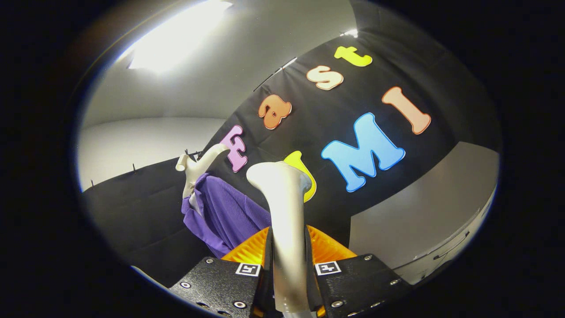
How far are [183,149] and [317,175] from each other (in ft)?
6.312

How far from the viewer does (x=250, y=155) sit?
1.009 m

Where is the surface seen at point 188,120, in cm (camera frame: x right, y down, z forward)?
(-187.7, -96.7, 216.7)

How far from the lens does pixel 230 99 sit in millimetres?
2623

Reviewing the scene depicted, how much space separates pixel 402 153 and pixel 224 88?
9.430ft

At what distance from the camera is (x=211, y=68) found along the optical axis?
4.988 feet

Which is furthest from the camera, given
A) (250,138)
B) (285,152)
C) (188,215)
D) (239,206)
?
(250,138)

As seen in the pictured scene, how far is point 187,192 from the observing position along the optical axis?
0.438m

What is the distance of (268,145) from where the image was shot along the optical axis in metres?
0.949

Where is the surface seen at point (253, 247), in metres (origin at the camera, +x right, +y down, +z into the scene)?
(-0.026, 0.074, 0.093)

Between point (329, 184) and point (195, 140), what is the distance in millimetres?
2214

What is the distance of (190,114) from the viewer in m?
2.223

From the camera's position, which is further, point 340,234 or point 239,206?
point 340,234

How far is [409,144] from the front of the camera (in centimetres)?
51.5

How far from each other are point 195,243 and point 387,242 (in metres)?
1.070

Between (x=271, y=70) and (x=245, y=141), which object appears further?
(x=271, y=70)

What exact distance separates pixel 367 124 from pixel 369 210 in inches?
18.79

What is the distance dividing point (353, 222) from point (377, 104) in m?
0.653

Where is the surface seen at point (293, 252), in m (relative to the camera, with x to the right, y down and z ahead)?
(0.005, 0.084, 0.100)

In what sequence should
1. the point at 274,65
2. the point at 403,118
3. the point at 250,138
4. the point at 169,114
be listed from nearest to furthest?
the point at 403,118 < the point at 250,138 < the point at 169,114 < the point at 274,65

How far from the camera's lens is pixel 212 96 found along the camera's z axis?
221.4cm

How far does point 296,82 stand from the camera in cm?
81.3

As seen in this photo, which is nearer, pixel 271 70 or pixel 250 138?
pixel 250 138
